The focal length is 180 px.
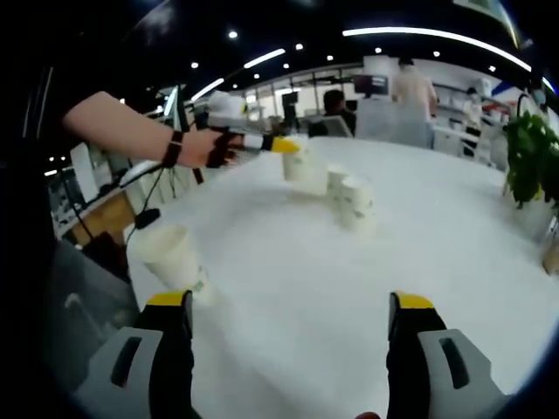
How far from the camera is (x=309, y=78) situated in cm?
454.0

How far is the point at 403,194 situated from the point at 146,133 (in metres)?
0.552

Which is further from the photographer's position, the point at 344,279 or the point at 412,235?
the point at 412,235

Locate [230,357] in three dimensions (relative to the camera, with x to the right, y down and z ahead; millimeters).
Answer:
(-62, 154, 146)

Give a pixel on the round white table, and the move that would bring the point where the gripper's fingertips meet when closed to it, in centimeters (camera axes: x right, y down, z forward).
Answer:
(288, 262), offset (-1.1, 1.7, 13.9)

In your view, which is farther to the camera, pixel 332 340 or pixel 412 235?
pixel 412 235

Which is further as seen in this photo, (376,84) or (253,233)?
(376,84)

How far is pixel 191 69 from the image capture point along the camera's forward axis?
10.535 ft

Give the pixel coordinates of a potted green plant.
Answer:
[533,153]

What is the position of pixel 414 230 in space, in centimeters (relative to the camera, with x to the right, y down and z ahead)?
(22.6, 3.1, 27.7)

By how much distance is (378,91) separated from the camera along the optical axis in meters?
2.172

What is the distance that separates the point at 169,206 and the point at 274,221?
0.401m

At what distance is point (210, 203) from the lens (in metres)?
0.484

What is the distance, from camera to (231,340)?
0.543 ft

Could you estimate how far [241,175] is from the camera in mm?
657

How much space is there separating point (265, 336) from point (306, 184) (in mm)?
283

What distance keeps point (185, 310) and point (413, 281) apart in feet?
0.826

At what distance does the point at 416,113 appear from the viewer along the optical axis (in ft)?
2.373

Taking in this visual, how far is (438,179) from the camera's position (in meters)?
0.436
